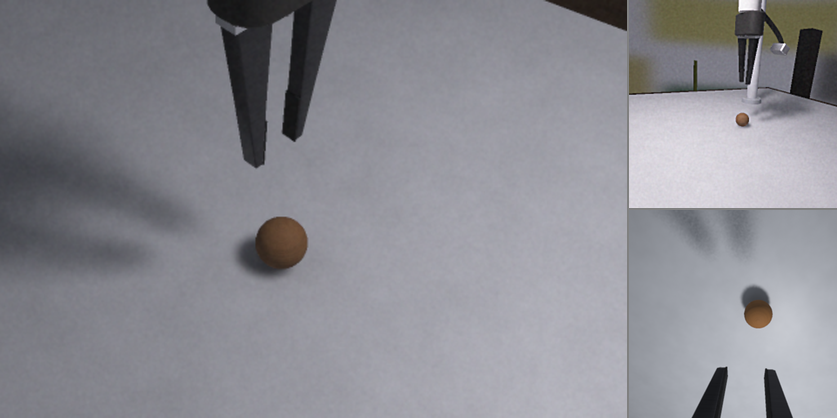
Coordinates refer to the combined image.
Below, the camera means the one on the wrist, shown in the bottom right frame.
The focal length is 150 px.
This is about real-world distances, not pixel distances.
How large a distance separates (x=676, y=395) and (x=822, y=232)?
1.343ft

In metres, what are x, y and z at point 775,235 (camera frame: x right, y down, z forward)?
(0.052, -0.094, 0.180)

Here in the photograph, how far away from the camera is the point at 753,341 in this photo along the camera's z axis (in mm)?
256

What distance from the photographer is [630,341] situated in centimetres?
30.0

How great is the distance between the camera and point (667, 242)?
8.22 inches

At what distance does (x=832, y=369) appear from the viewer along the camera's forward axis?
0.254 m

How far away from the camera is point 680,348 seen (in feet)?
0.948

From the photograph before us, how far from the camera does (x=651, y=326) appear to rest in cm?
27.6

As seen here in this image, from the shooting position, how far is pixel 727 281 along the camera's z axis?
21.7 centimetres

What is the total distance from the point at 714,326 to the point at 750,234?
14.4cm

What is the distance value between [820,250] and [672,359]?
1.005ft

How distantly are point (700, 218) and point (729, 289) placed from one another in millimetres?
91

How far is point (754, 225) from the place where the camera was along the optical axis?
0.592 ft

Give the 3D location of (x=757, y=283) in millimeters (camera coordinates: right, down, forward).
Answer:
(35, -42, 210)

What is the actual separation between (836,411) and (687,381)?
33.0 cm

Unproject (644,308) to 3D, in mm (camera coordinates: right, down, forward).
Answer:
(-138, -8, 262)

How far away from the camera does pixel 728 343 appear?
0.871ft
